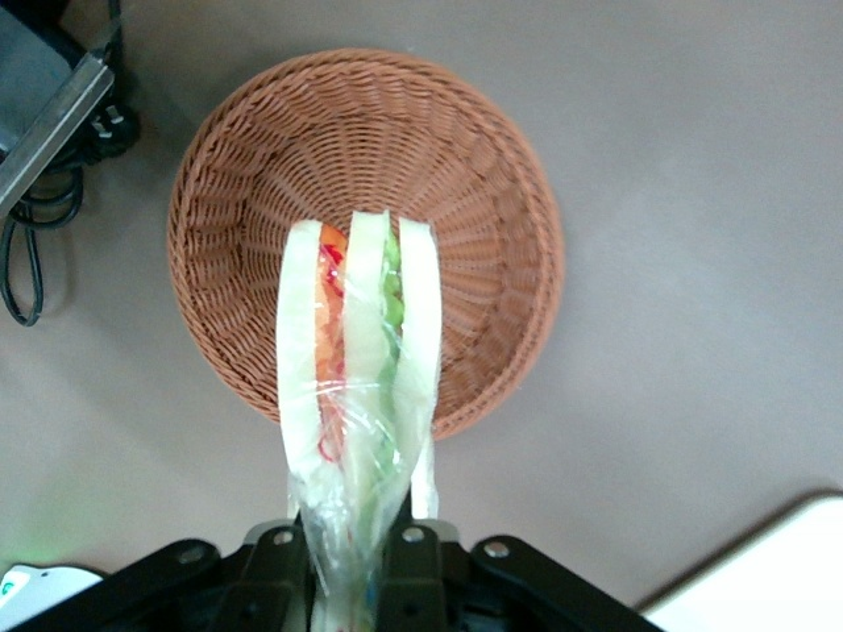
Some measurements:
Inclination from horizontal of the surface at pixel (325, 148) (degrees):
3 deg
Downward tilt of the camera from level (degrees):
72 deg
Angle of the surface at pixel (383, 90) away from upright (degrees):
33 deg
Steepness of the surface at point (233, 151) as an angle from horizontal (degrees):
62 deg
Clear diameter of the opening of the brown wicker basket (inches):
10.5 inches
